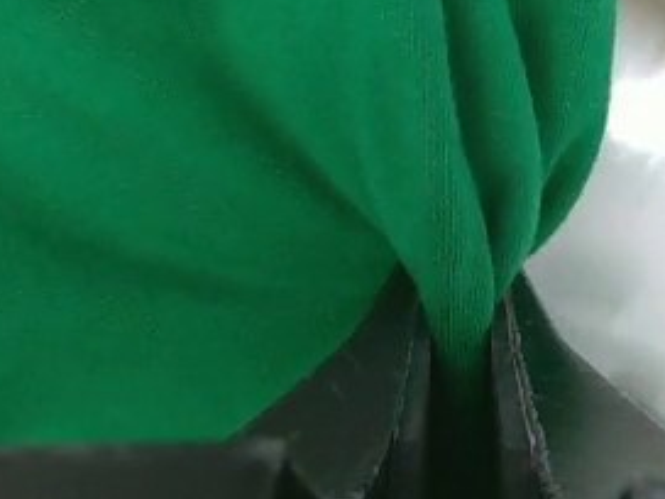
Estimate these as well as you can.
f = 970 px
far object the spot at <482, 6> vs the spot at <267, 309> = spot at <267, 309>
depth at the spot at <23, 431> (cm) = 17
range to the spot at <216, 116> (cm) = 13
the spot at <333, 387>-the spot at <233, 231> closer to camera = spot at <333, 387>
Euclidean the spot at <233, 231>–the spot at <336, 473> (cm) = 7
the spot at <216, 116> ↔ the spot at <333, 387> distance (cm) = 5
